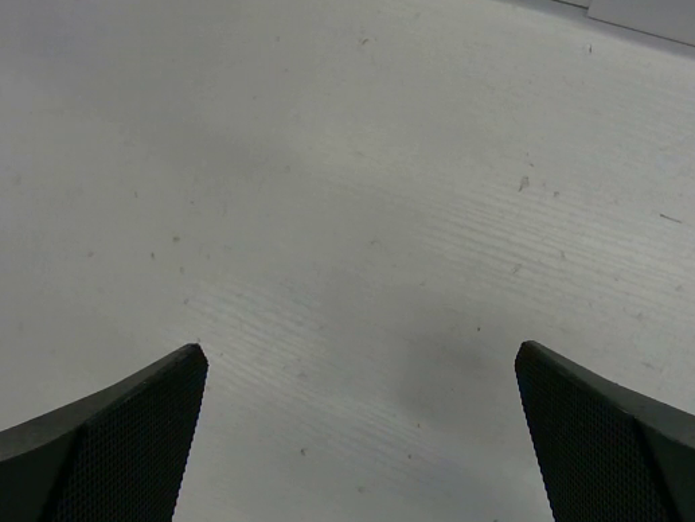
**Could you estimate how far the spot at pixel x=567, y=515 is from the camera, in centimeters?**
10.9

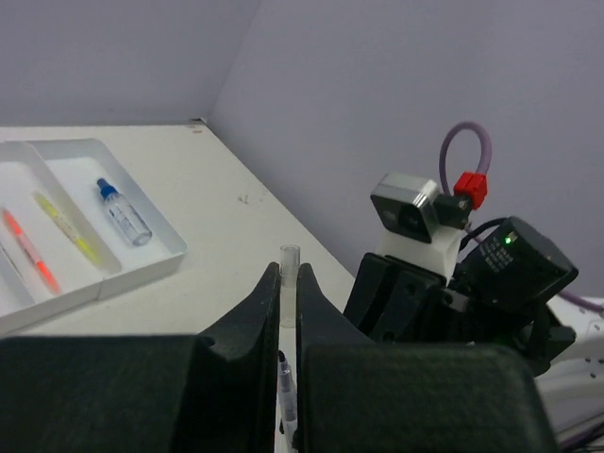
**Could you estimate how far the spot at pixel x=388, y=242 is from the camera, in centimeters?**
26.0

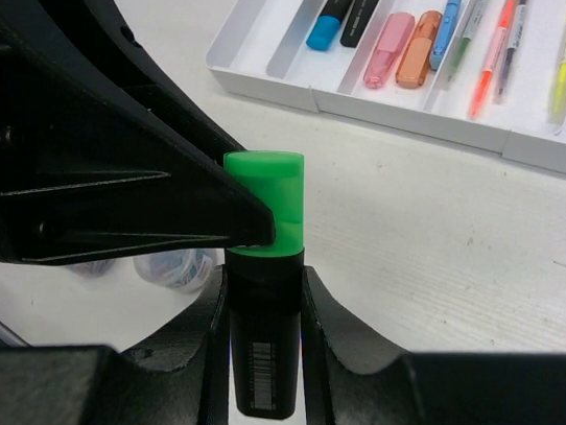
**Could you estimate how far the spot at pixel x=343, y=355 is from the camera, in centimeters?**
7.5

